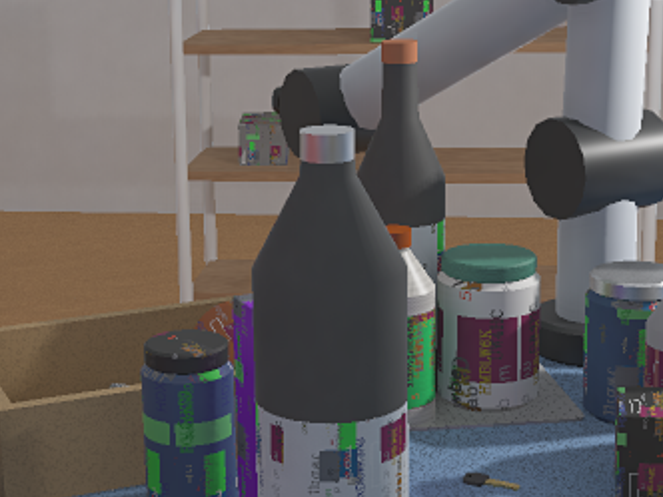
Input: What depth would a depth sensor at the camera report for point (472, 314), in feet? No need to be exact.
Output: About 4 feet.
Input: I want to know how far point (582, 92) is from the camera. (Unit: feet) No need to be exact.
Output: It's roughly 4 feet from the lens.
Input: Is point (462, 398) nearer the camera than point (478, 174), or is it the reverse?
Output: Point (462, 398), I think.
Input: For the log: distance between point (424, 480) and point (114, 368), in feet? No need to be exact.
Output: Straight line: 1 foot.
